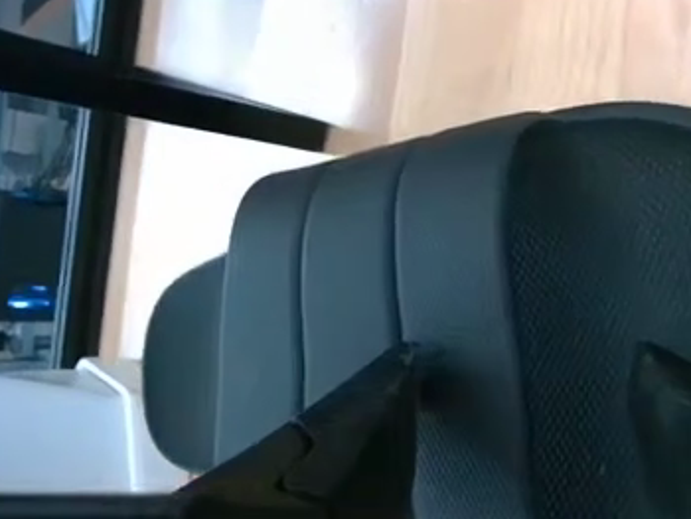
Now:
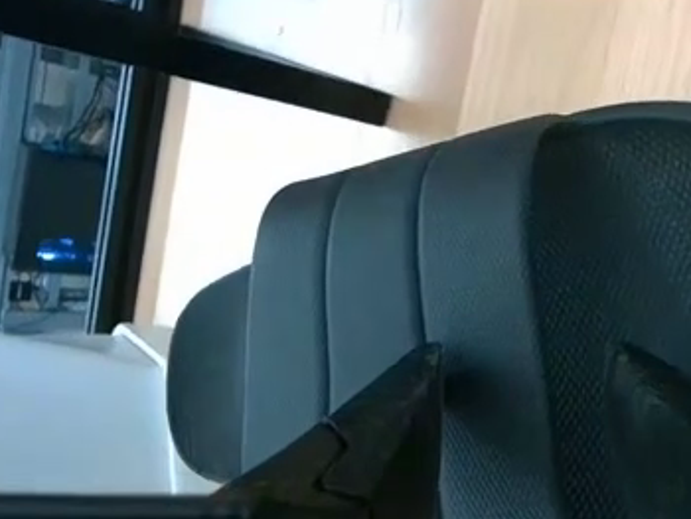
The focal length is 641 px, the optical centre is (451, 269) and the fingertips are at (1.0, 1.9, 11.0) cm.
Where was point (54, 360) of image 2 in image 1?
[15, 394]
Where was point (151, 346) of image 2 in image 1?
[114, 378]
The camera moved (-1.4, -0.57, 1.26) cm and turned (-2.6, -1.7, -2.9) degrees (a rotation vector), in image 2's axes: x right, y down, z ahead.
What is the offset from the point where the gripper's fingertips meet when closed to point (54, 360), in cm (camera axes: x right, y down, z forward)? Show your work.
In image 1: (15, 394)
Lens distortion: small
Without the rotation = (15, 394) rotated by (2.6, 1.7, 2.9) degrees = (40, 341)
Shift in y = 341 - 360 = -19 px
Pixels from centre = 341 - 269 = 72 px
Depth = (focal length * move down - pixels from centre * move ahead) / shift = (641 * (-0.57) - 72 * 1.26) / (-19) = (-365.37 - 90.72) / (-19) = -456.09 / (-19) = 24.0 cm
Right of the camera ≈ -15.1 cm
Down from the camera ≈ 3.4 cm
Offset = (right, down, depth) - fingertips = (-15.1, 3.4, 24.0) - (1.0, 1.9, 11.0) = (-16.1, 1.5, 13.0) cm
Would the fingertips close on that exact spot? no
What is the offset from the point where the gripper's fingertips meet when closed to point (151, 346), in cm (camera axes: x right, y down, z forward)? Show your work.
In image 1: (114, 378)
Lens distortion: small, but the parallax is too slight for a reliable depth
Depth ≈ 28.3 cm
Right of the camera ≈ -13.4 cm
Down from the camera ≈ 3.4 cm
Offset = (right, down, depth) - fingertips = (-13.4, 3.4, 28.3) - (1.0, 1.9, 11.0) = (-14.4, 1.5, 17.3) cm
Would the fingertips close on that exact spot? no
